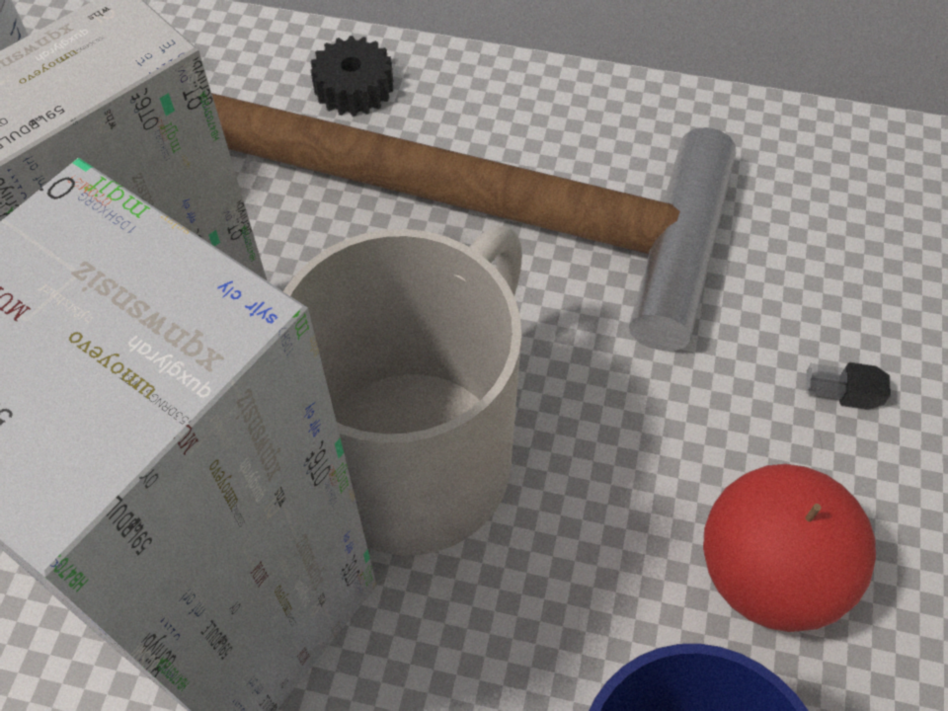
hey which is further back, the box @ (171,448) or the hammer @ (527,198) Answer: hammer
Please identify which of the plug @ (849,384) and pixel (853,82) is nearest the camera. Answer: plug @ (849,384)
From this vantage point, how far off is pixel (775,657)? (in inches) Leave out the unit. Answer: 15.3
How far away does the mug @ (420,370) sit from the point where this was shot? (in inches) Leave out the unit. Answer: 17.4
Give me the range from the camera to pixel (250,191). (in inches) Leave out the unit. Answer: 19.7
